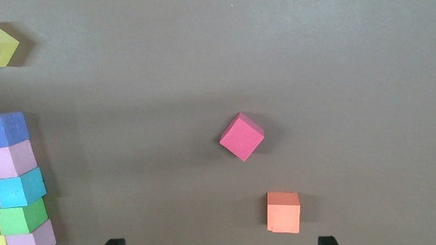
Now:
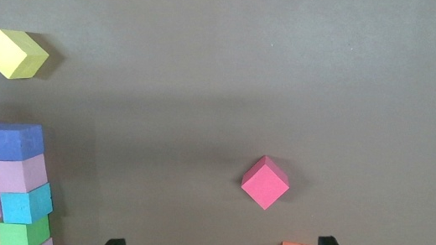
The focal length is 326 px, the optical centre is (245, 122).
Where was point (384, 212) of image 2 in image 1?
[357, 152]
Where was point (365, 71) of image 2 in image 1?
[323, 20]
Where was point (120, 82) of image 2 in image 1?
[92, 60]
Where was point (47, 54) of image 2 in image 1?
[17, 42]
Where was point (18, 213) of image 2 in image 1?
[12, 197]
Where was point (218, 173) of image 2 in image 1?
[198, 135]
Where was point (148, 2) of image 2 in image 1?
out of view
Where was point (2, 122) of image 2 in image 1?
out of view
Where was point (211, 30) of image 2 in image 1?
out of view
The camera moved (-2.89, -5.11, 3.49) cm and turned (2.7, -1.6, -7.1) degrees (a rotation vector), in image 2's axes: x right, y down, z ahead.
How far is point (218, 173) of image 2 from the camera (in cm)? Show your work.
In image 1: (198, 135)
Lens distortion: small
Corrected for the turn = (198, 135) rotated by (-2.7, 1.6, 7.1) degrees = (205, 145)
Parallax in y = 145 - 173 = -28 px
Pixels from centre = 145 - 122 = 23 px
Depth = (focal length · move down - pixels from centre · move ahead) / parallax = (326 · (-5.11) - 23 · 3.49) / (-28) = (-1665.86 - 80.27) / (-28) = -1746.13 / (-28) = 62.4 cm
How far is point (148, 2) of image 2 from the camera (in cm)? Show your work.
In image 1: out of view, so can't triangulate
Estimated depth ≈ 57.8 cm
